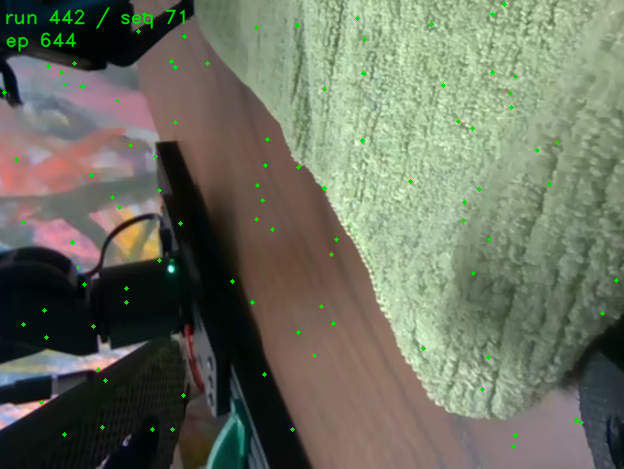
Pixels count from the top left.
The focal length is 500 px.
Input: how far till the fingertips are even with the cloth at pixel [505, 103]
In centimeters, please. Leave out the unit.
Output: 3.2
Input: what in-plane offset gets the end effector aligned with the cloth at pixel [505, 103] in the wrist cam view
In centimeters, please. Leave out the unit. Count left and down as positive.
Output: (-2.7, -4.5)
